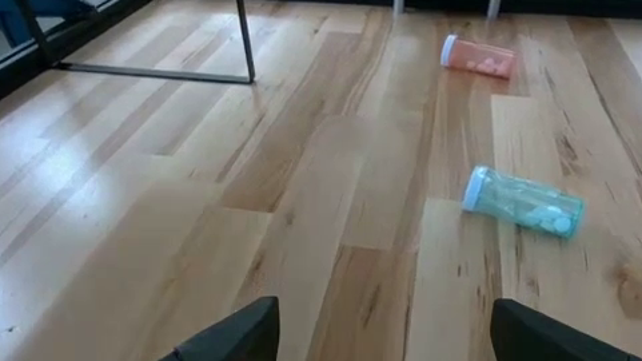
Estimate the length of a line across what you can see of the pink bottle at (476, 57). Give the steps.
Physical size ≈ 6.1 cm
Opposite edges: (444, 49), (512, 66)
Size in pixels = √((512 − 444)² + (66 − 49)²) = 70 px
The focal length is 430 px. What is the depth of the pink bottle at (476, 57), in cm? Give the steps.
Depth = focal length × physical size ÷ size in pixels = 430 × 6.1 ÷ 70 = 37.5 cm
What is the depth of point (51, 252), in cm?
23.9
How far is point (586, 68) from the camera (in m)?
0.386
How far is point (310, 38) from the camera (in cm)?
44.2
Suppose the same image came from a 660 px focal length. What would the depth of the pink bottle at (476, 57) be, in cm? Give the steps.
Depth = focal length × physical size ÷ size in pixels = 660 × 6.1 ÷ 70 = 57.5 cm
